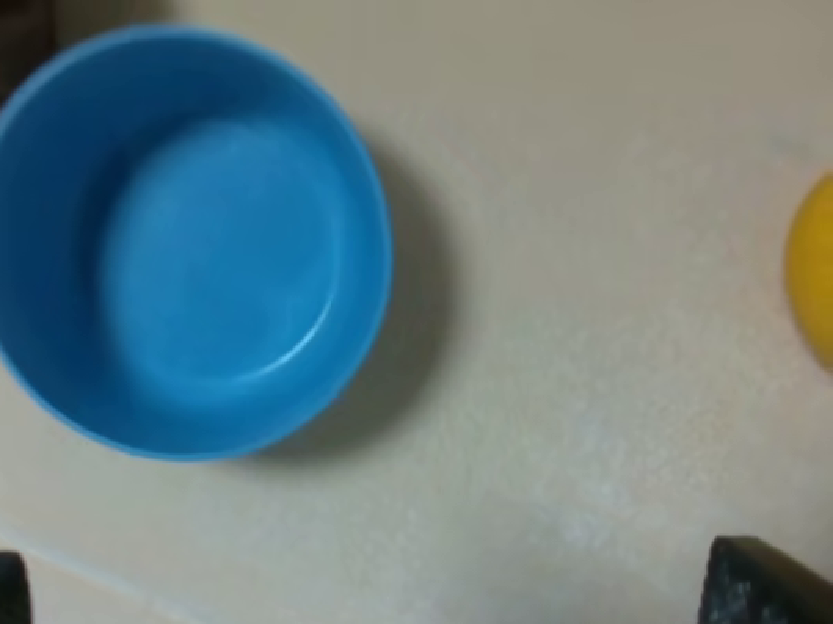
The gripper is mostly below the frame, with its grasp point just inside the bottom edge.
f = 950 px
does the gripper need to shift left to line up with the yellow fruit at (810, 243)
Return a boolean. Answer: false
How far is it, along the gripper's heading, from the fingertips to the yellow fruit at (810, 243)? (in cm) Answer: 17.2 cm
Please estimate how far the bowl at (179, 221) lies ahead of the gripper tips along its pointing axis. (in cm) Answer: 19.9 cm
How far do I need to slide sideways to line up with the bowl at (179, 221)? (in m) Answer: left by 0.045 m
